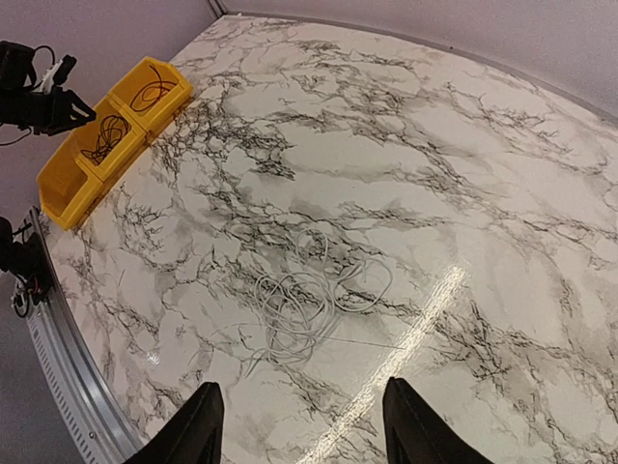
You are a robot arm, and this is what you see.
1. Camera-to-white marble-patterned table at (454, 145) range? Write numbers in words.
fourteen inches
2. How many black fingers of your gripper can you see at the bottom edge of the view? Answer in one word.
Two
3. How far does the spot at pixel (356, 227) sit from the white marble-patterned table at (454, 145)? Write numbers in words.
six inches
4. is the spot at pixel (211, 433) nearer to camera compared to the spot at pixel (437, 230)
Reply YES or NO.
YES
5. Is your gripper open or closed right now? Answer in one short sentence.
My gripper is open.
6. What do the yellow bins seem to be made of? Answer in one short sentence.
They seem to be made of plastic.
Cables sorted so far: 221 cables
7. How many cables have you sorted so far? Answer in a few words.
221 cables so far
